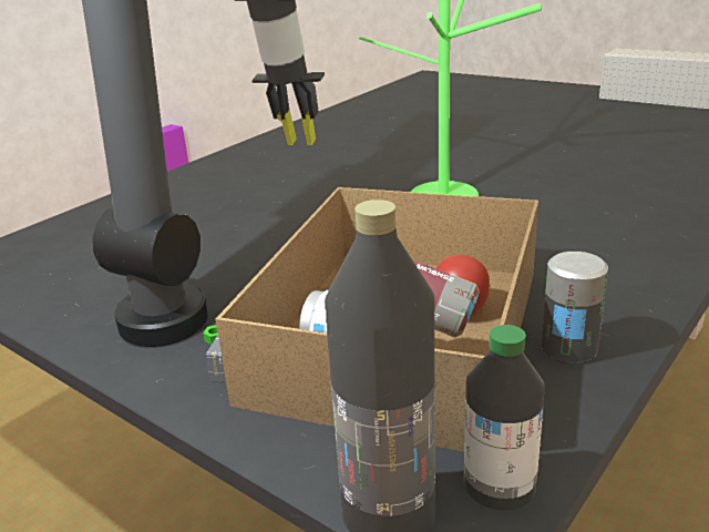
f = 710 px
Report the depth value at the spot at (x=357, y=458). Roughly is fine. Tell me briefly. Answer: Looks like 60 centimeters.
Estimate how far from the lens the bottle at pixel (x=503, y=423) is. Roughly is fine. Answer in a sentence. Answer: I'd estimate 62 centimeters.
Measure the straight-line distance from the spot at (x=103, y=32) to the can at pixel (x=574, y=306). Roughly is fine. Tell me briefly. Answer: 63 centimeters or so.
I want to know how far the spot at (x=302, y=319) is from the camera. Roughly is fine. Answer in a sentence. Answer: It's about 85 centimeters away.
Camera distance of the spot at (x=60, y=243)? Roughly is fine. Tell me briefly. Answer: Depth: 127 centimeters.
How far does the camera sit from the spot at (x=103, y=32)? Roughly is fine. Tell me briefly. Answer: Estimated at 80 centimeters.
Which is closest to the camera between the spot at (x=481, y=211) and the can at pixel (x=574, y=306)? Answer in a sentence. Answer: That's the can at pixel (x=574, y=306).
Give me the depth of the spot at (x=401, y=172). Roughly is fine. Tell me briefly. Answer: Roughly 149 centimeters from the viewpoint.
